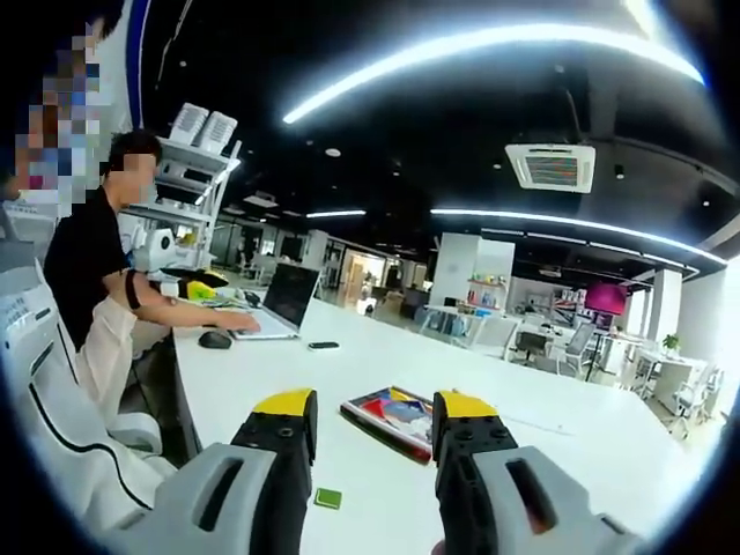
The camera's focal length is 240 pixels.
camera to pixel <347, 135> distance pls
2.63 m.
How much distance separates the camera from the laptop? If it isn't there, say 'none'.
0.96 m.
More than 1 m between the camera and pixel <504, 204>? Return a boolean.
True
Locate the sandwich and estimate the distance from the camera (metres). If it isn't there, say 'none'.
none
